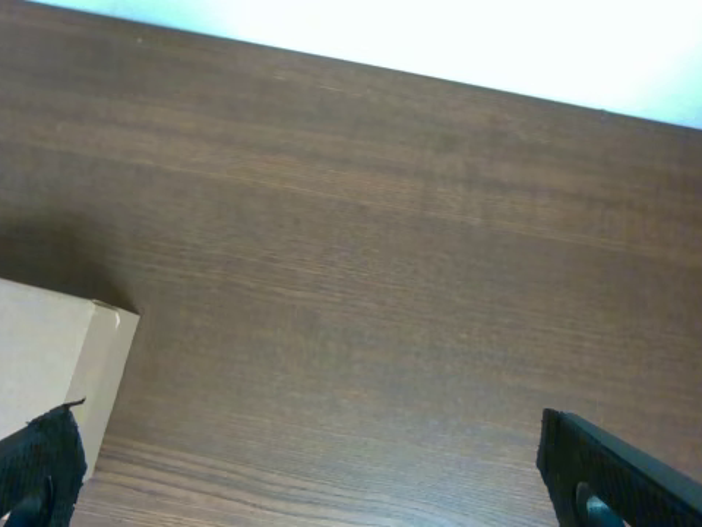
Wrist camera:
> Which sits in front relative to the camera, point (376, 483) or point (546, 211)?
Looks like point (376, 483).
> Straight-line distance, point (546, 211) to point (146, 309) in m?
They're about 0.380 m apart.
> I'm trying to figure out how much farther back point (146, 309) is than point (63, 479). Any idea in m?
It's 0.312 m farther away.
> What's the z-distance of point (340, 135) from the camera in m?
About 0.456 m from the camera.
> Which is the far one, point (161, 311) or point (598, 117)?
Point (598, 117), by depth.
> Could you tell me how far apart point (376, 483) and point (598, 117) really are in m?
About 0.417 m.
